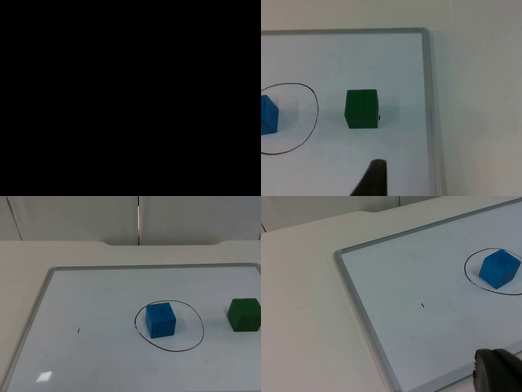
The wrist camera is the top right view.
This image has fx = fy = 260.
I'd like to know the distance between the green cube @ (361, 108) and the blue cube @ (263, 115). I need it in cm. about 15.5 centimetres
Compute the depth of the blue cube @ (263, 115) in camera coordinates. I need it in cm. about 41.8 centimetres
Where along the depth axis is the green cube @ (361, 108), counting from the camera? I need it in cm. about 41.2 centimetres
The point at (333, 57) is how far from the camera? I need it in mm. about 547 millimetres
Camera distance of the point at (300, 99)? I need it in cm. about 49.4 centimetres
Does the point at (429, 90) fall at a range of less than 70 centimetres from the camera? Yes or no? yes
